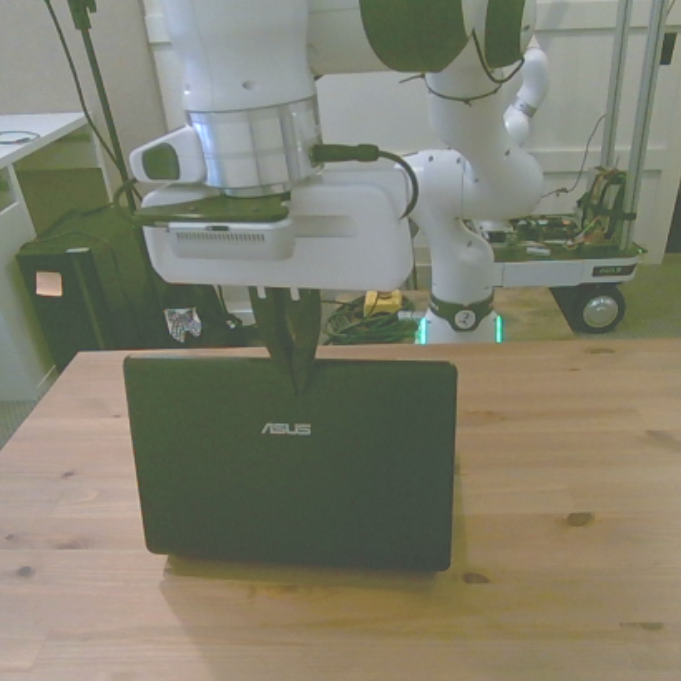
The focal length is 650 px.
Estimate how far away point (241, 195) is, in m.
0.430
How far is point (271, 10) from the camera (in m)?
0.368
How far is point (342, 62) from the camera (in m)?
0.447
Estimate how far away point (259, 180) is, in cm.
41.0
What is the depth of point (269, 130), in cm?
39.6
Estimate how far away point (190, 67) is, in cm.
38.9
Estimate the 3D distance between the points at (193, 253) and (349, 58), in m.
0.174
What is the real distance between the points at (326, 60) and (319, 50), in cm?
0.9
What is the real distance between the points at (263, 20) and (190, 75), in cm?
5.8
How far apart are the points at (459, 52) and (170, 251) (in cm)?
24.8
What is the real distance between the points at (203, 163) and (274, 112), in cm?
5.9
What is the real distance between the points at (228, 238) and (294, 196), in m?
0.064
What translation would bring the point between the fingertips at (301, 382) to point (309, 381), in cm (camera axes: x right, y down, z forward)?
0.8, -0.1, -0.8
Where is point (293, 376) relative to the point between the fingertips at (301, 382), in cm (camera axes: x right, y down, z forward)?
-0.6, -0.5, -1.2
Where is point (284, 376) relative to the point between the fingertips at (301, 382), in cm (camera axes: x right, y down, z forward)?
-1.2, -0.5, -1.3
